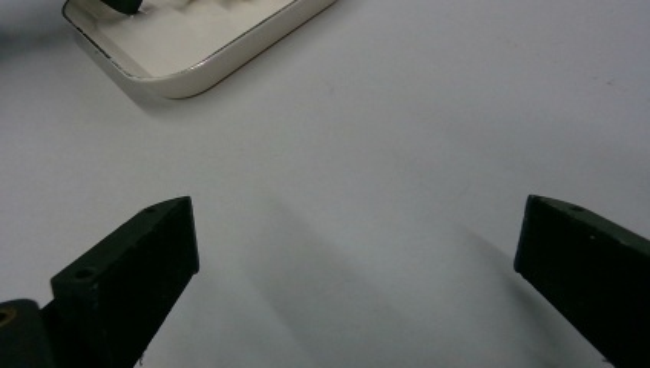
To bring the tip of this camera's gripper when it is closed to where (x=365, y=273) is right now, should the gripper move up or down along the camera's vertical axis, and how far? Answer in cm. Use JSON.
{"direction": "down", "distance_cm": 2.3}

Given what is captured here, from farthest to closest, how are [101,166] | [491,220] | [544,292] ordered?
[101,166] → [491,220] → [544,292]

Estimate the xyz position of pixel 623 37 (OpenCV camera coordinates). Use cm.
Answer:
(13.6, -6.6, 15.1)

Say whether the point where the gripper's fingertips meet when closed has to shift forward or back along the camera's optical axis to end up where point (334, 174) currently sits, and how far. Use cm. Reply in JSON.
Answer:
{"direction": "forward", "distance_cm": 2.0}

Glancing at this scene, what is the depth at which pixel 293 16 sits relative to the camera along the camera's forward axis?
0.590ft

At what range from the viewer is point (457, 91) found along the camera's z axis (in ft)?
0.484

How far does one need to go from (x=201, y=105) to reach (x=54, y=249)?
0.289 ft

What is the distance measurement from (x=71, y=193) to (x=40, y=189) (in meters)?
0.018

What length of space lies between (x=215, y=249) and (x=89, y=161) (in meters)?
0.087

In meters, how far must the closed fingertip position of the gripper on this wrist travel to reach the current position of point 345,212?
0.011

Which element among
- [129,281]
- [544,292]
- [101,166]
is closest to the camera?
[129,281]

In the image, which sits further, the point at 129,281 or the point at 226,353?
the point at 226,353

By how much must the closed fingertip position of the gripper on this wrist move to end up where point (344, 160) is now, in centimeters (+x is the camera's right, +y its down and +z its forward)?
(-0.1, -1.6, 2.3)

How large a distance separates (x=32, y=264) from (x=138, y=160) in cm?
5.6

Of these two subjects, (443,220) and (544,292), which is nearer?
(544,292)

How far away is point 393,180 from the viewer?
0.416ft

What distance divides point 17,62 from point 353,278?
26.6 centimetres

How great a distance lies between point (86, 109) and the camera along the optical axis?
0.180m

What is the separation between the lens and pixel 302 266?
11.3 cm

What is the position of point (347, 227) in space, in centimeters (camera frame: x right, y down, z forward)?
(0.8, 1.6, 11.9)

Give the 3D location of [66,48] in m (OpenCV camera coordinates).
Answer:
(-0.173, -0.091, 0.221)

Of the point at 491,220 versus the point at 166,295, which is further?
the point at 491,220

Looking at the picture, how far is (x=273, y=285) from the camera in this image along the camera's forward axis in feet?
0.364

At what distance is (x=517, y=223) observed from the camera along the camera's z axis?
4.36 inches

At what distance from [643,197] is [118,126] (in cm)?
22.1

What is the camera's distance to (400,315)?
10.0cm

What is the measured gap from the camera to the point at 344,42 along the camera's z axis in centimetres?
17.9
